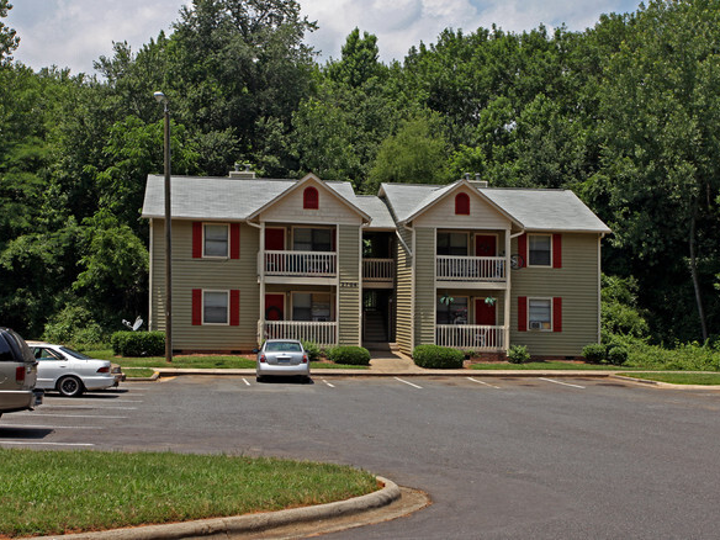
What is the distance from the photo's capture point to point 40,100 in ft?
188

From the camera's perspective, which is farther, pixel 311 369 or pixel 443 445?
pixel 311 369

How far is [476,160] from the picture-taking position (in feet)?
193

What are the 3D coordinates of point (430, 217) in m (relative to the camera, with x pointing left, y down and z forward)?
(-3.05, -2.25, 36.70)

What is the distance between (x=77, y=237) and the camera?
150ft

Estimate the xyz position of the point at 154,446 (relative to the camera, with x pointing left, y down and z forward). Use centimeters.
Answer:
(326, 281, 1358)

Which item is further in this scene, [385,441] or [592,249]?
[592,249]

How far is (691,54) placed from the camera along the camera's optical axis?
147 ft

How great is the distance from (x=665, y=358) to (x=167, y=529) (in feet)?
111

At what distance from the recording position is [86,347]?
39.9 m

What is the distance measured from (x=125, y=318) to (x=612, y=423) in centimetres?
3115

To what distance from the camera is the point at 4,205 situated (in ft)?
147

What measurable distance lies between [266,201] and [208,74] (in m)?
22.2

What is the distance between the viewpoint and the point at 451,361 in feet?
110

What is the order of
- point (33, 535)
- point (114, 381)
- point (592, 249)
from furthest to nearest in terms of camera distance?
point (592, 249) > point (114, 381) > point (33, 535)

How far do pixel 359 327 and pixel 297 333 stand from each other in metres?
2.66

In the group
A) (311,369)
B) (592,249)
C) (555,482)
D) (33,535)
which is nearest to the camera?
(33,535)

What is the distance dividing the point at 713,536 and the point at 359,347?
86.3ft

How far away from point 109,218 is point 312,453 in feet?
109

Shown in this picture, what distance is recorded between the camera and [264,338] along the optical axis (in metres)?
35.2

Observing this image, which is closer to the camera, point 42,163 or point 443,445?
point 443,445

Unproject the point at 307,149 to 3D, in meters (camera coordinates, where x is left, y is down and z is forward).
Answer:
(3.39, -7.79, 55.30)

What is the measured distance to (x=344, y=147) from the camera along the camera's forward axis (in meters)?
58.3
